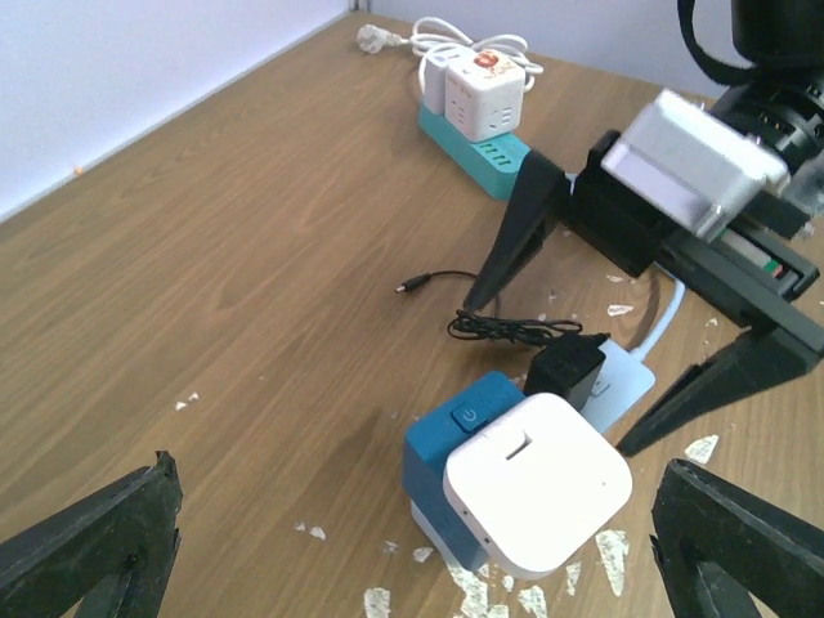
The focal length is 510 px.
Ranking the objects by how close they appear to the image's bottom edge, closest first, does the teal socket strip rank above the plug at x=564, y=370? no
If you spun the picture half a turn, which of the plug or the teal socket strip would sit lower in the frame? the teal socket strip
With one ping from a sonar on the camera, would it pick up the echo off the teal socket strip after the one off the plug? yes
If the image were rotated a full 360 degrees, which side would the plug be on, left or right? right
